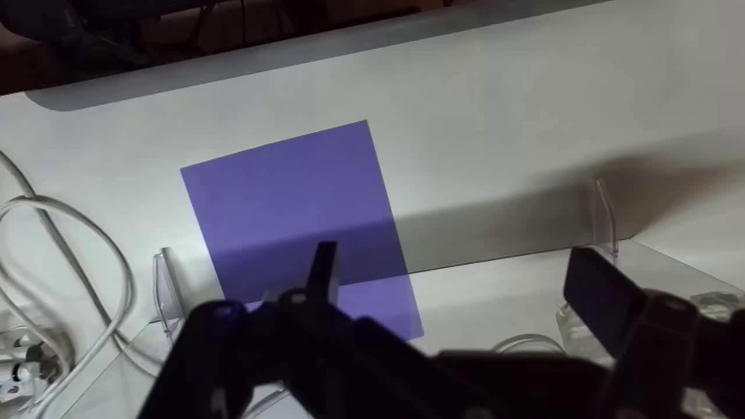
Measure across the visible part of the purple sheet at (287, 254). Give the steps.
Real size ≈ 25.8 cm
Opposite edges: (217, 274), (394, 226)
Size in pixels = √((394 - 217)² + (274 - 226)²) = 183 px
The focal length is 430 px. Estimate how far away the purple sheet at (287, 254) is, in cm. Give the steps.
Distance from the camera = focal length × real size / size in pixels = 430 × 25.8 / 183 = 60.6 cm
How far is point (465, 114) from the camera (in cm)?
58.1
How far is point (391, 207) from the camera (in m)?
0.598
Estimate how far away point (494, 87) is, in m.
0.577
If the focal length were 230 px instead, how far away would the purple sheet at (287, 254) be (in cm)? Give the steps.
Distance from the camera = focal length × real size / size in pixels = 230 × 25.8 / 183 = 32.4 cm
